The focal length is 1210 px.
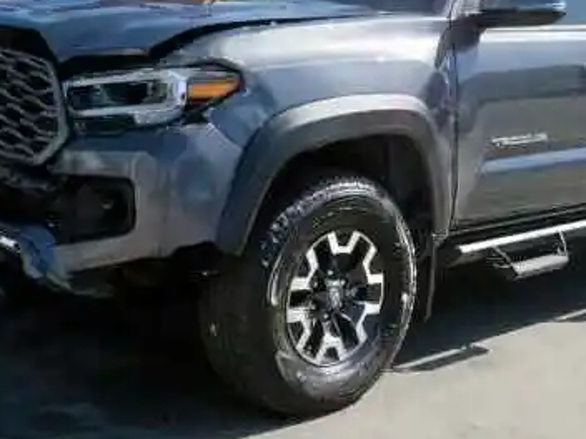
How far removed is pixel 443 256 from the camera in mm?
5137

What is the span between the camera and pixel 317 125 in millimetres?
4305

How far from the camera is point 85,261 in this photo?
157 inches

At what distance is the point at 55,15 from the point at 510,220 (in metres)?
2.24

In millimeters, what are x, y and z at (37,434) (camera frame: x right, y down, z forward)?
(-910, 767, 4419)

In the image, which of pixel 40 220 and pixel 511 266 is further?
pixel 511 266

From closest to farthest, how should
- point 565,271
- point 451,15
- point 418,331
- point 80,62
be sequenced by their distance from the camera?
1. point 80,62
2. point 451,15
3. point 418,331
4. point 565,271

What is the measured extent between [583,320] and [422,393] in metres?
1.51

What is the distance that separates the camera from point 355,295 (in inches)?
185

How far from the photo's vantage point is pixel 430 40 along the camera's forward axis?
4.78 meters

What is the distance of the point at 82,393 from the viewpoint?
485cm

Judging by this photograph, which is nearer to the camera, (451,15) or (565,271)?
(451,15)

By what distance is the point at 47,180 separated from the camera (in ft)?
13.4

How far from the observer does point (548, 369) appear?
5.29 m

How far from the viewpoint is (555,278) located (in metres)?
6.97

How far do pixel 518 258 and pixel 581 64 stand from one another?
0.95 m

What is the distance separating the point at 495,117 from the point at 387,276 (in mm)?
863

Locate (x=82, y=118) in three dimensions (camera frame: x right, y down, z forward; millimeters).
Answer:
(-697, -335, 4035)

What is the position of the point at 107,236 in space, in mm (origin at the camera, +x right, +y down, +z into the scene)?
(-603, 56, 3978)

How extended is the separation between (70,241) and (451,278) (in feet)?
11.0

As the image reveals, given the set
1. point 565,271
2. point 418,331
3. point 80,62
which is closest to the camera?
point 80,62

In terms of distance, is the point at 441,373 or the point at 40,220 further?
the point at 441,373

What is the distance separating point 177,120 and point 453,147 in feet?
4.38
